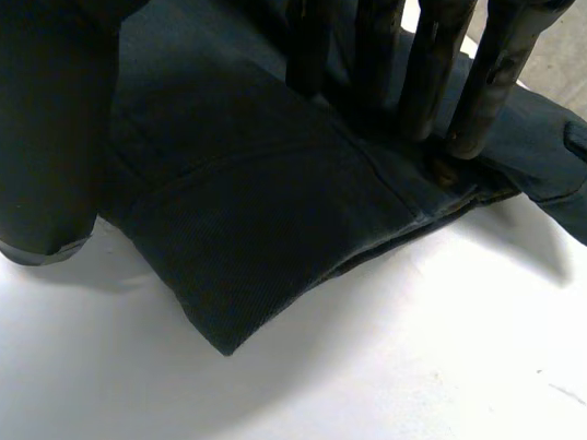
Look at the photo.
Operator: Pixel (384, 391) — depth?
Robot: 12.1 cm
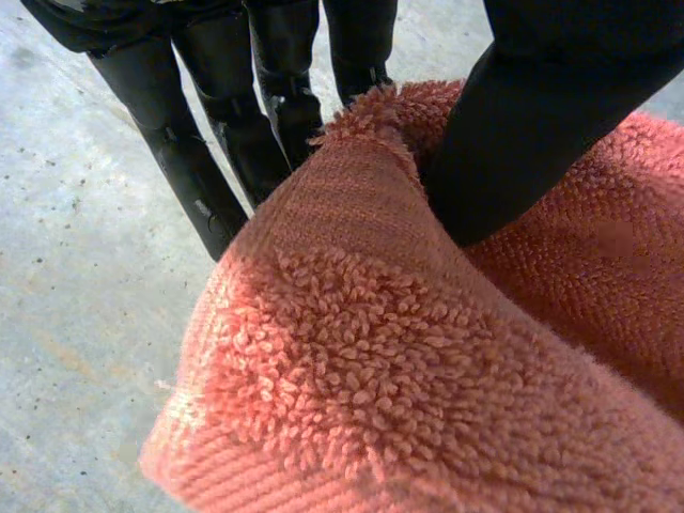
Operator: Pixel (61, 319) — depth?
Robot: 63.2 cm
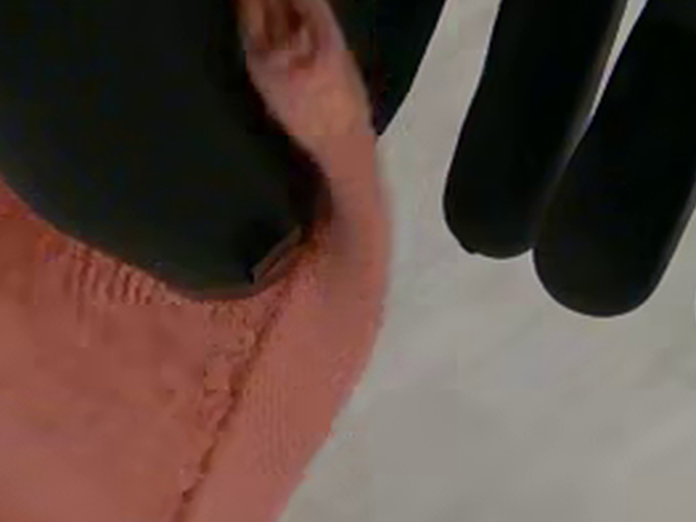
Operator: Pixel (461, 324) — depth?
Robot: 48.6 cm
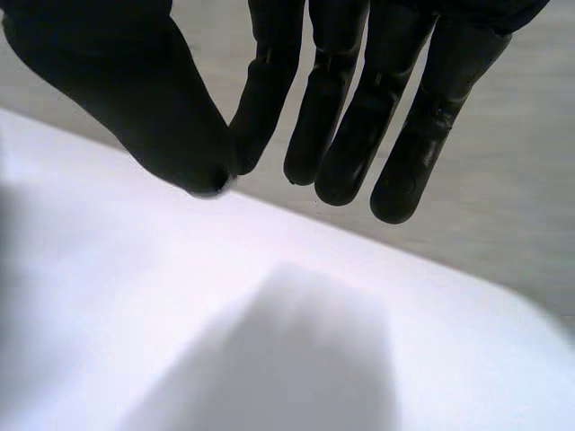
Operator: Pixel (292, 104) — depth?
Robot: 45.4 cm
